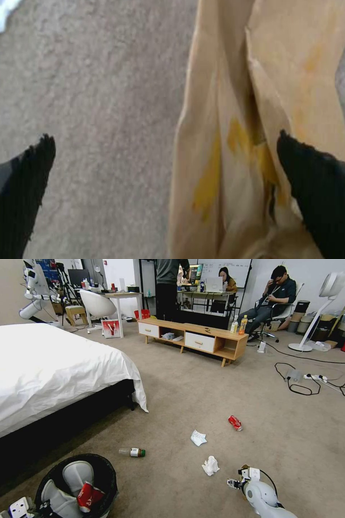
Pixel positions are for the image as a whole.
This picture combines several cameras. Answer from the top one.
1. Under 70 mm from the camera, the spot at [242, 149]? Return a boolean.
False
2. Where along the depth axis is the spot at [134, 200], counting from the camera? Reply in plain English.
The camera's distance to the spot at [134, 200] comes out to 166 mm.
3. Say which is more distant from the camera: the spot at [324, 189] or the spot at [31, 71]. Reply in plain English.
Of the two, the spot at [324, 189] and the spot at [31, 71], the farther is the spot at [31, 71].
